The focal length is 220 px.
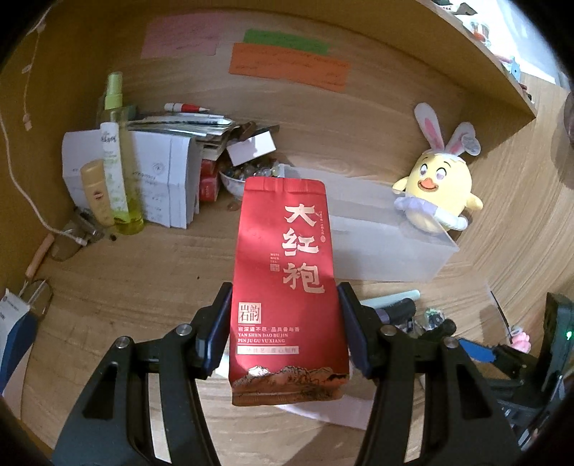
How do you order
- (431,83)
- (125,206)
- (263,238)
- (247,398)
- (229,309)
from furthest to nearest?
1. (431,83)
2. (125,206)
3. (263,238)
4. (229,309)
5. (247,398)

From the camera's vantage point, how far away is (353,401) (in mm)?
143

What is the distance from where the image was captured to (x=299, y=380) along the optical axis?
7.9cm

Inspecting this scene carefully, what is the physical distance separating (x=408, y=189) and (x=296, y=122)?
0.274 m

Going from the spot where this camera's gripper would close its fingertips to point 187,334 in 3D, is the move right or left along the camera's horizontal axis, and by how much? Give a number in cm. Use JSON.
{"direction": "left", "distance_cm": 3.8}

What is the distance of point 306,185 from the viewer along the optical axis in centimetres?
14.2

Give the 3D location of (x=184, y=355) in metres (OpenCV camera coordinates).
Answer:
(-0.036, 0.043, 0.062)

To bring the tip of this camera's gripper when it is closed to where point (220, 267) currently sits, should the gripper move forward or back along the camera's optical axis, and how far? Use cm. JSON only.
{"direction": "forward", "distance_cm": 12.1}

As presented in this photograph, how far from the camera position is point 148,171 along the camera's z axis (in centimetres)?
23.7

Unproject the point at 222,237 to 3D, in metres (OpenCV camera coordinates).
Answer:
(-0.088, 0.008, 0.293)

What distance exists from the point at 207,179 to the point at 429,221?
1.204ft

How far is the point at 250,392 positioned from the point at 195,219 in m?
0.281

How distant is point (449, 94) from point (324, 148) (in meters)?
0.350

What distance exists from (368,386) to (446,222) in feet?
1.035

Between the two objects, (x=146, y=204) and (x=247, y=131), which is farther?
(x=247, y=131)

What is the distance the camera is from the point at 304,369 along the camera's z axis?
82 mm

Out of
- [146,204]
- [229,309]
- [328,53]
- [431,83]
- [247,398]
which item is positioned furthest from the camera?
[431,83]

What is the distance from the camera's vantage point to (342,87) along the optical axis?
1.106 ft

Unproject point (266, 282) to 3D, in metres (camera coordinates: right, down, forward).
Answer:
(-0.010, 0.025, 0.105)

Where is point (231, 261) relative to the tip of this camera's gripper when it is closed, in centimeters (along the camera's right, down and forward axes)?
(-6.8, 0.2, 13.2)

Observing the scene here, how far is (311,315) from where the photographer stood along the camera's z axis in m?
0.097

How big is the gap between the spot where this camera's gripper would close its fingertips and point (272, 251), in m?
0.029

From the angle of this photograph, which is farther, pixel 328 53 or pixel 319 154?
pixel 319 154

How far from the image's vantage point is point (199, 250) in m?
0.267

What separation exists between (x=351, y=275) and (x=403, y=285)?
0.292ft

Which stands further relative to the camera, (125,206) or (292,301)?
(125,206)

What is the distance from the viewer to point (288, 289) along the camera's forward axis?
0.104 meters
